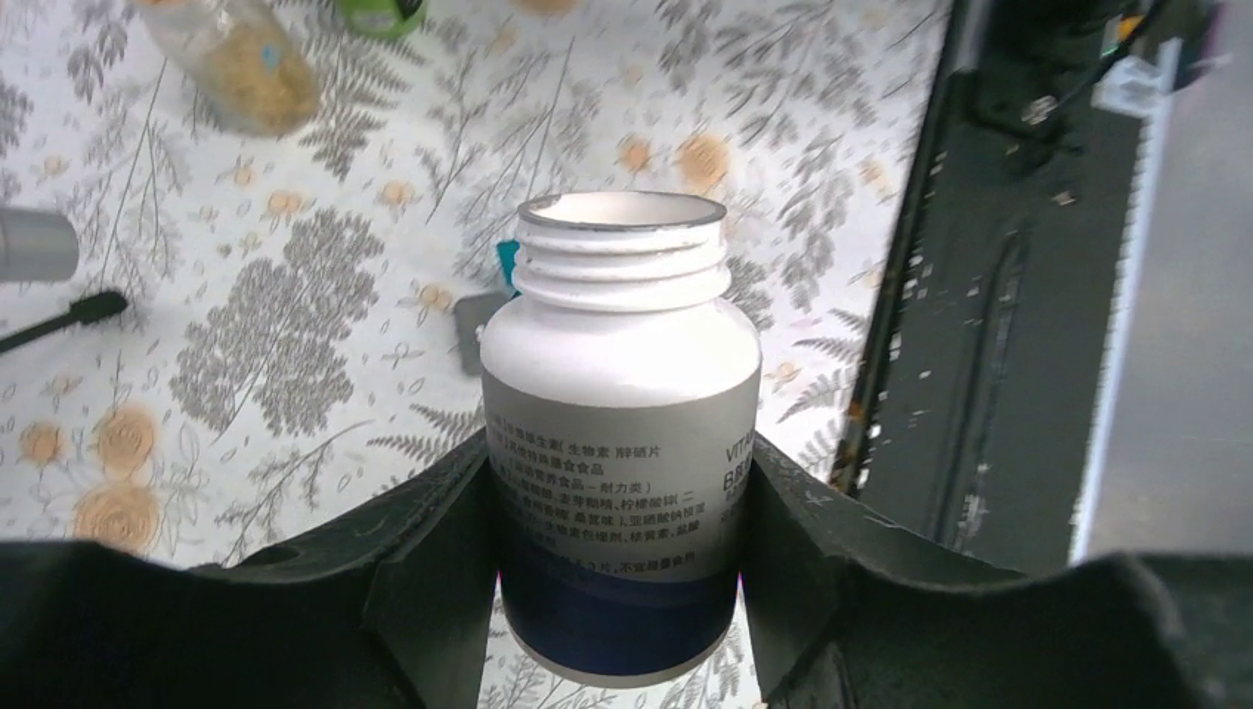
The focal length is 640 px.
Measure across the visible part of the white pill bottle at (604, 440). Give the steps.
Real size ~ 4.5 cm
Edges: (488, 440), (751, 440)
Size in the image = 751 - 488 = 263 px
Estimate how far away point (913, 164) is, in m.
0.367
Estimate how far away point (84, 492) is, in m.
0.310
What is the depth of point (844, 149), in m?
0.365
